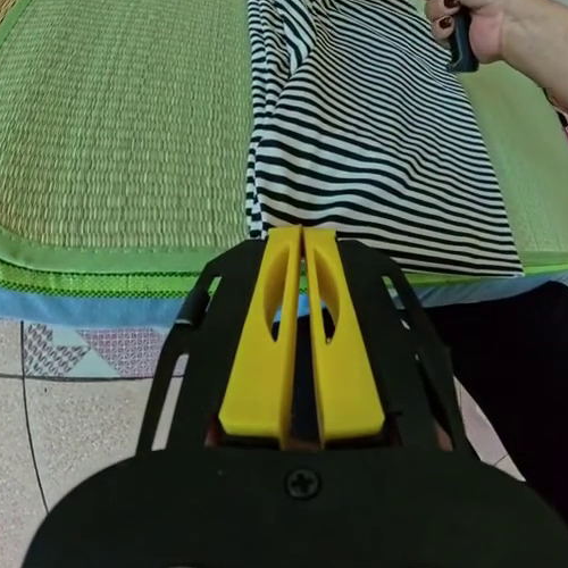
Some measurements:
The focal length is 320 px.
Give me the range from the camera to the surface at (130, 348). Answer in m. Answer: 0.854 m
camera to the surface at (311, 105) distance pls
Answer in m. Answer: 0.266 m
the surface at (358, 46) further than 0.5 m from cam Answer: no
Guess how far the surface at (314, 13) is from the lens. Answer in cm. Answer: 30.5 cm
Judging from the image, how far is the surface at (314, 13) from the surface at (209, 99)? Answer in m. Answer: 0.200 m
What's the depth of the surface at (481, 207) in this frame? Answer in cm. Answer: 38.1 cm
